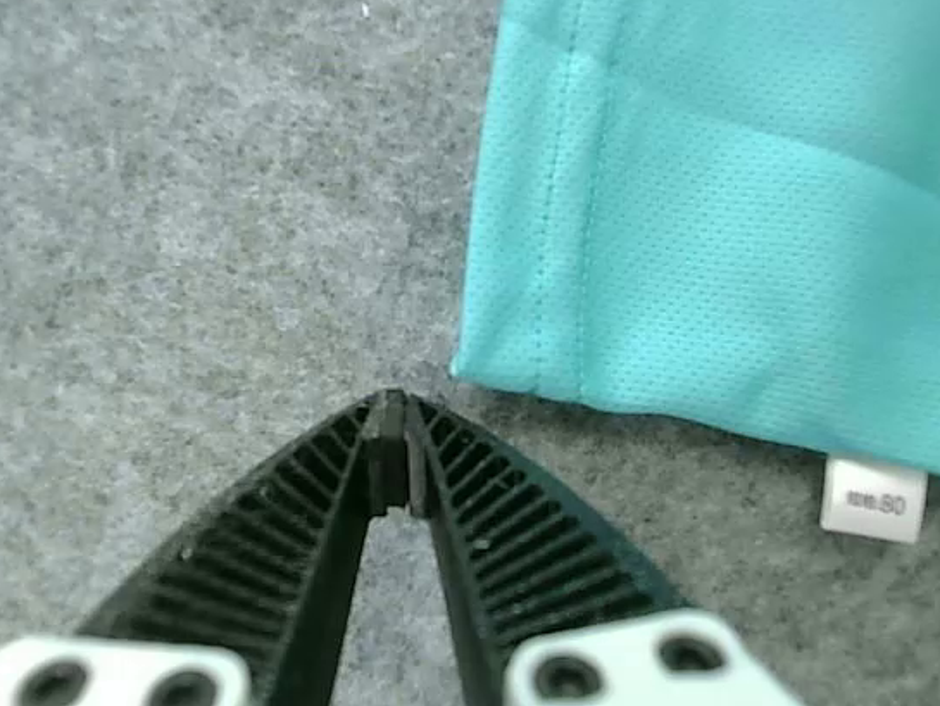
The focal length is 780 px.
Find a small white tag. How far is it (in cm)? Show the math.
Location: (873, 494)
Endpoints: (867, 538), (879, 463)
Apparent span = sqrt((879 - 867)^2 + (538 - 463)^2) = 76 px
True span ≈ 1.3 cm
Depth = focal length * true span / apparent span = 780 * 1.3 / 76 = 13.3 cm
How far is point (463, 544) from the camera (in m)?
0.091
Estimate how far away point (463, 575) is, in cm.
8.7
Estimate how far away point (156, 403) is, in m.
0.139
